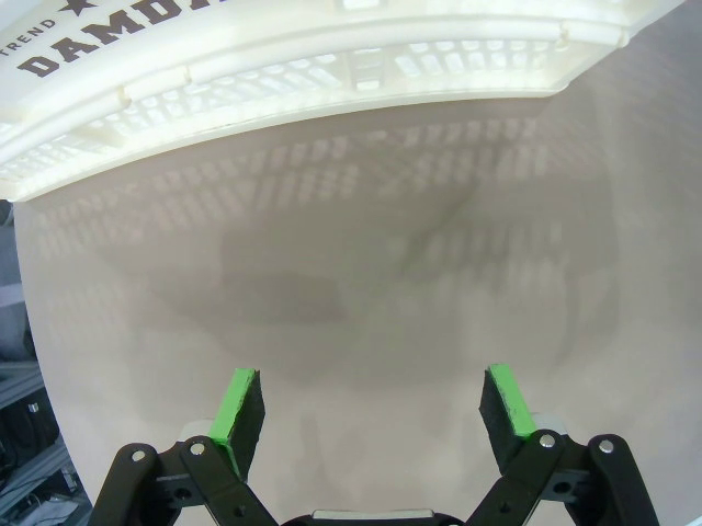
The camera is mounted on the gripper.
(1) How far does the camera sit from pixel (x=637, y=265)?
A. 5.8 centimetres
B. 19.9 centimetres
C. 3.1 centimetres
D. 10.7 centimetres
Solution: B. 19.9 centimetres
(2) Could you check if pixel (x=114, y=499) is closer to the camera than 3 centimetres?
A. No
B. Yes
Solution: A. No
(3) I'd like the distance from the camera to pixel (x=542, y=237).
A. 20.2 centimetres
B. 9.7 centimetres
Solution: A. 20.2 centimetres
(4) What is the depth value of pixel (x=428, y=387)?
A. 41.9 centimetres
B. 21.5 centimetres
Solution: B. 21.5 centimetres
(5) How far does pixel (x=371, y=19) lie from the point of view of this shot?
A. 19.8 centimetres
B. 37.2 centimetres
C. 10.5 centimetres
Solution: C. 10.5 centimetres
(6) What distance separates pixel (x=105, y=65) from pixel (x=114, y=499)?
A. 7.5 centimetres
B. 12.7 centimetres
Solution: B. 12.7 centimetres
